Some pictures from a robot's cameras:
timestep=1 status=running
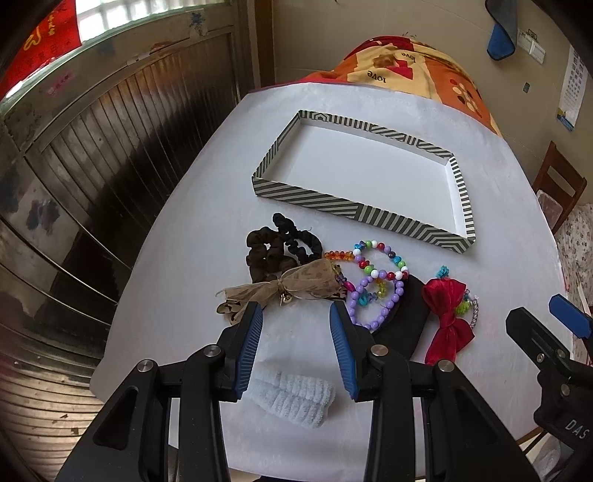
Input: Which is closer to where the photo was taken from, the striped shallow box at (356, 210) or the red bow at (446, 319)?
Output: the red bow
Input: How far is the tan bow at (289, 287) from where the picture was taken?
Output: roughly 9.0 inches
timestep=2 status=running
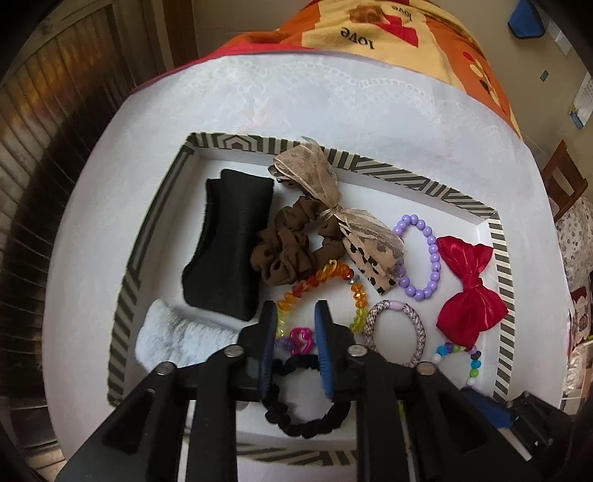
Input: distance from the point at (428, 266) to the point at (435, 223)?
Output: roughly 2.0 inches
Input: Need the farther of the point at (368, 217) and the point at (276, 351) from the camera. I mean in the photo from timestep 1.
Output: the point at (368, 217)
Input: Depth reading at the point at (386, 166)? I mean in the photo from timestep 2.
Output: roughly 7.0 inches
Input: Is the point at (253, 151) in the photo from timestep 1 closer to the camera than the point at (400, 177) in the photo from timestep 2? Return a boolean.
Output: false
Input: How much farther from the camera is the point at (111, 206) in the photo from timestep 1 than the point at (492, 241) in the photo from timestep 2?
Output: 4.5 inches
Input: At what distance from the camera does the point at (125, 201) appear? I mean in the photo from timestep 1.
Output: roughly 13.2 inches
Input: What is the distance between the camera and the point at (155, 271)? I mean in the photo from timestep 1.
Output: roughly 10.3 inches
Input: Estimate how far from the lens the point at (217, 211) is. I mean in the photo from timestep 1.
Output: roughly 12.3 inches
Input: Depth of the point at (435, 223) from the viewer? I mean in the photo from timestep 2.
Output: roughly 8.0 inches
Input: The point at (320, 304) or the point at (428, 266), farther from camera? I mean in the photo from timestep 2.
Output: the point at (428, 266)
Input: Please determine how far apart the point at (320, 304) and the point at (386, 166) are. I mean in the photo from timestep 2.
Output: roughly 5.3 inches
